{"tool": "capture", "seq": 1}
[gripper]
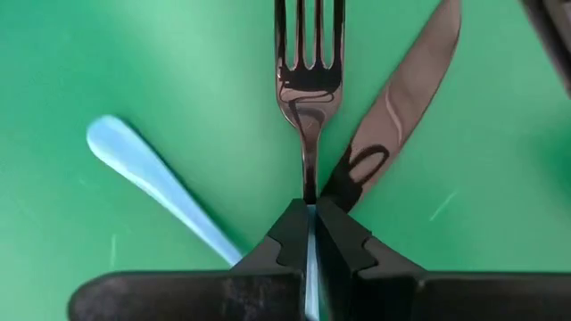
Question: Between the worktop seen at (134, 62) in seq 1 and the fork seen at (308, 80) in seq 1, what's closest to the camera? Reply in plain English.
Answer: Looking at the worktop seen at (134, 62) in seq 1 and the fork seen at (308, 80) in seq 1, the camera sits closer to the fork.

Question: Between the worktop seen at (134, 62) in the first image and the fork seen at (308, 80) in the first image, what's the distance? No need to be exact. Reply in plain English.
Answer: In the real scene, the worktop seen at (134, 62) in the first image and the fork seen at (308, 80) in the first image are separated by 3 inches, point to point.

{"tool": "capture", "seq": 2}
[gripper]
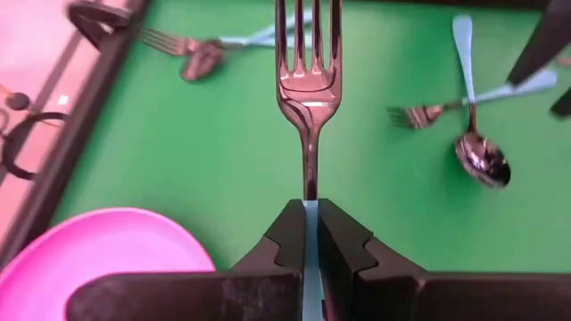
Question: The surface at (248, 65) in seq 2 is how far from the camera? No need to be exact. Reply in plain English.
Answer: By my estimate, the surface at (248, 65) in seq 2 is 12 inches from the camera.

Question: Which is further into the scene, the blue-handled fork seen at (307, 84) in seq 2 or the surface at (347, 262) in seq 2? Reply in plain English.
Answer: Between the blue-handled fork seen at (307, 84) in seq 2 and the surface at (347, 262) in seq 2, the greater distance from the camera belongs to the blue-handled fork seen at (307, 84) in seq 2.

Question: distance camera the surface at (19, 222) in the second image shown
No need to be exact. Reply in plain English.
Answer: The photo places the surface at (19, 222) in the second image shown at a depth of 10 inches.

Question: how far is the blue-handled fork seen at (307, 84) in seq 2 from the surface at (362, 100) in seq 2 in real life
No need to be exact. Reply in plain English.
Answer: distance from the surface at (362, 100) in seq 2 to the blue-handled fork seen at (307, 84) in seq 2 is roughly 8 inches

